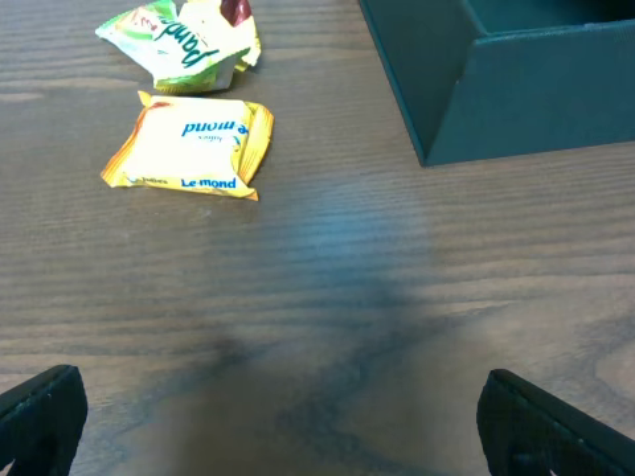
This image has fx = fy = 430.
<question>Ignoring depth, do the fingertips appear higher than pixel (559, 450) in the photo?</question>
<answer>yes</answer>
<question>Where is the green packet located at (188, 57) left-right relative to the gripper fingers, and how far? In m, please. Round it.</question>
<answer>left 0.05 m</answer>
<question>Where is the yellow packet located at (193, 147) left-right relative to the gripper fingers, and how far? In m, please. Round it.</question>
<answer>left 0.04 m</answer>
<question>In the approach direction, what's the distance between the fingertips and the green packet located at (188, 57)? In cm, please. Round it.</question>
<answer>19 cm</answer>
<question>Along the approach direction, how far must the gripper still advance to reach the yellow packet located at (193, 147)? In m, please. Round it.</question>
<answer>0.14 m</answer>
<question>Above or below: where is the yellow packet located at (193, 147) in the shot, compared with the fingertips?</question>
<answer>above</answer>
